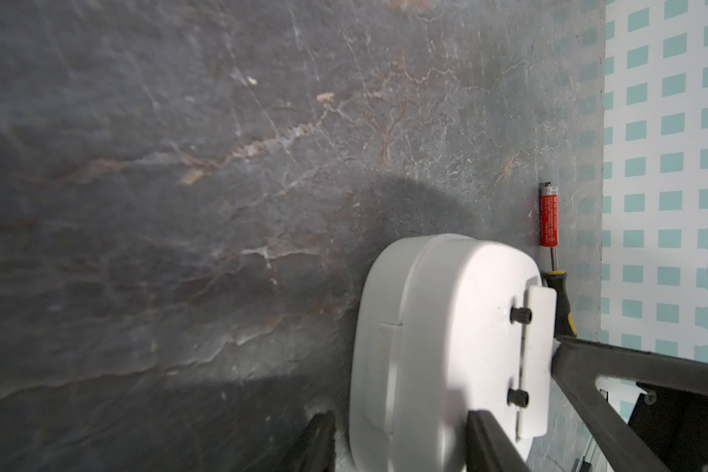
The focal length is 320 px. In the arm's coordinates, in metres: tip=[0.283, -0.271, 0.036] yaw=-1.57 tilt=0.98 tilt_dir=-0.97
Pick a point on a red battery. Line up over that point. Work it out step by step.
Red battery: at (547, 193)
Spot straight below the gripper: (394, 433)
Gap right in the picture ~ 0.213 m
Gap up in the picture ~ 0.101 m
Picture right, in the arm's axes = (cos(yaw), sin(yaw)) = (cos(-1.57), sin(-1.57)) = (0.001, -1.000)
Picture up, in the arm's axes = (-sin(yaw), cos(yaw)) = (1.000, 0.001)
Move = gap right * picture right + gap up * picture up = 0.213 * (0.001, -1.000) + 0.101 * (1.000, 0.001) = (0.101, -0.213) m
Target = tip + move = (0.283, -0.271) + (0.101, -0.213) = (0.384, -0.484) m
Length of the move = sqrt(0.101**2 + (-0.213)**2) = 0.236 m
Lined up to begin with (within 0.02 m)? 0.236 >= 0.02, so no
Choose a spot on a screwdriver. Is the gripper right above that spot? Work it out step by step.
Screwdriver: at (556, 277)
Spot straight below the gripper: (394, 433)
Gap right in the picture ~ 0.230 m
Gap up in the picture ~ 0.033 m
Picture right, in the arm's axes = (cos(yaw), sin(yaw)) = (cos(-1.57), sin(-1.57)) = (0.001, -1.000)
Picture up, in the arm's axes = (-sin(yaw), cos(yaw)) = (1.000, 0.001)
Move = gap right * picture right + gap up * picture up = 0.230 * (0.001, -1.000) + 0.033 * (1.000, 0.001) = (0.033, -0.230) m
Target = tip + move = (0.283, -0.271) + (0.033, -0.230) = (0.316, -0.501) m
Length of the move = sqrt(0.033**2 + (-0.230)**2) = 0.232 m
Lined up (within 0.02 m)? 0.232 >= 0.02, so no
